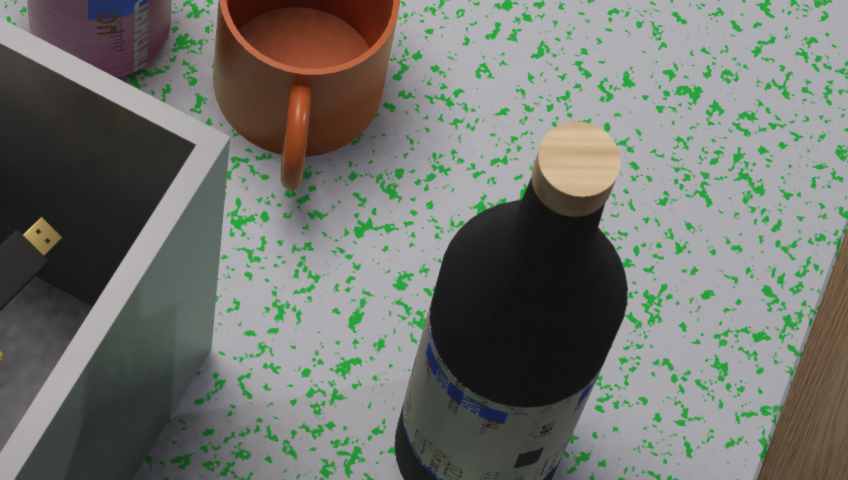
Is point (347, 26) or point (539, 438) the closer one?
point (539, 438)

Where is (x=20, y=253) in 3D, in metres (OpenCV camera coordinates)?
(-0.164, 0.005, 1.079)

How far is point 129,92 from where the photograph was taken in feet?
3.41

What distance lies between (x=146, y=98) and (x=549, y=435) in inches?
8.91

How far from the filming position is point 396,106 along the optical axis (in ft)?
4.26

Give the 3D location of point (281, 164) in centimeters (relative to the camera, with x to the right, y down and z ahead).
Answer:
(-6.7, -3.6, 125.4)

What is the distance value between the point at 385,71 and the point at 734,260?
0.19 metres

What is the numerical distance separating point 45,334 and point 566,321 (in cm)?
30.4

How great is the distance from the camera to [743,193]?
1.30 m

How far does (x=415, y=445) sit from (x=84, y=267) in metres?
0.17

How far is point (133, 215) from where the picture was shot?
112.2 centimetres

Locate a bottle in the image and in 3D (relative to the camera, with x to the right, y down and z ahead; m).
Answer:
(518, 323), at (0.037, 0.032, 1.028)

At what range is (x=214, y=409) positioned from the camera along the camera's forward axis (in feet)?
4.01

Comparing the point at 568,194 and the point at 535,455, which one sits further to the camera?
the point at 535,455

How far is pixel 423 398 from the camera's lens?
1.13 m

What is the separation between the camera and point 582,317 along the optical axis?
1.03 m

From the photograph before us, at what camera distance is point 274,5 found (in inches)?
51.35

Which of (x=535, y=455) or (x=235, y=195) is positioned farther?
(x=235, y=195)
